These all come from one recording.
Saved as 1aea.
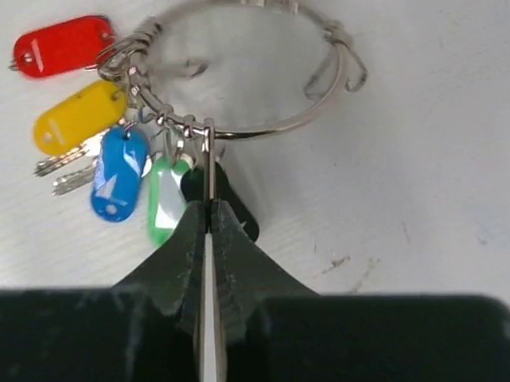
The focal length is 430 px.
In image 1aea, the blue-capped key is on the left.
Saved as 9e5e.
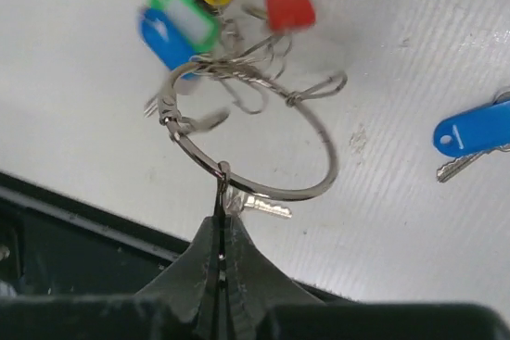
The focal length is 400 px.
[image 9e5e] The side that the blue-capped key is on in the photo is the left.
